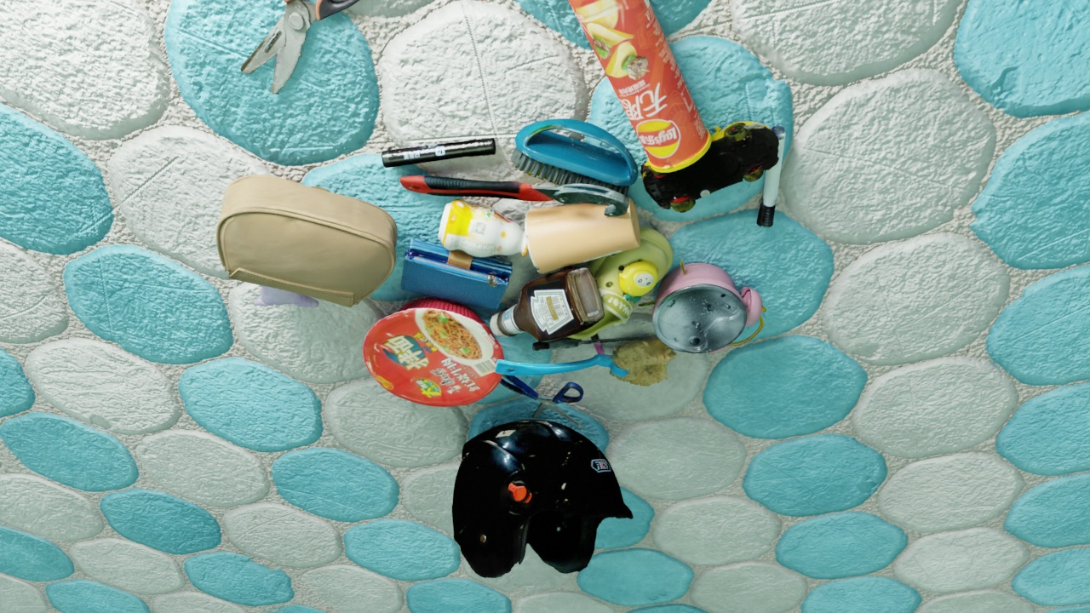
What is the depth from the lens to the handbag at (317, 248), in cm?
93.5
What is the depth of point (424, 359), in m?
1.042
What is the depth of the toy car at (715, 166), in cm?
86.9
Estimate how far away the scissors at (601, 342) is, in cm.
104.2
